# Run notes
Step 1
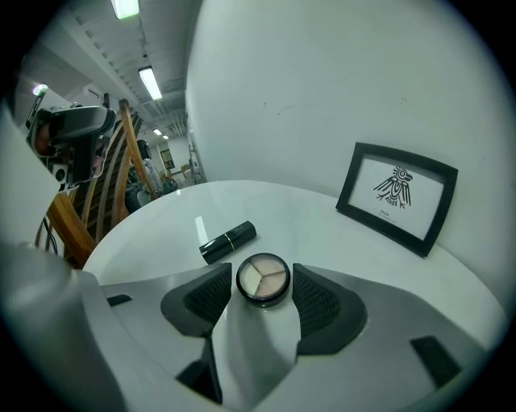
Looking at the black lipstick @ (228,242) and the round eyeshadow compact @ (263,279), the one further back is the black lipstick.
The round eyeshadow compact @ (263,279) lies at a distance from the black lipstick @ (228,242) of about 2.4 inches.
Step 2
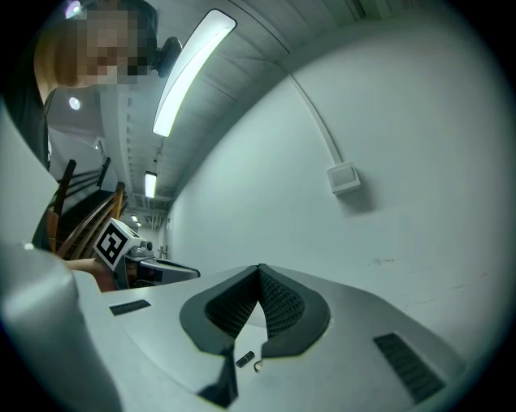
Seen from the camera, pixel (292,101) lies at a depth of 21.5 inches.
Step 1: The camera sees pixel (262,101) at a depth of 11.4 inches.
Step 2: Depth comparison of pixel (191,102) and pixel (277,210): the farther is pixel (191,102).
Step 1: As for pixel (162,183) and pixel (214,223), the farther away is pixel (162,183).
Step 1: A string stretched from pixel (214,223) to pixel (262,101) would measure 14.2 inches.
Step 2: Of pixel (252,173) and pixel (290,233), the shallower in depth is pixel (290,233).
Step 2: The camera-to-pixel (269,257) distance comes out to 20.7 inches.
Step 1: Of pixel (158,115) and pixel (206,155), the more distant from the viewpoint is pixel (158,115).
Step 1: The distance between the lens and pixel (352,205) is 6.2 inches.
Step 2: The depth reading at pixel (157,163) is 73.6 inches.
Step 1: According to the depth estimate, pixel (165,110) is 96.5 inches from the camera.
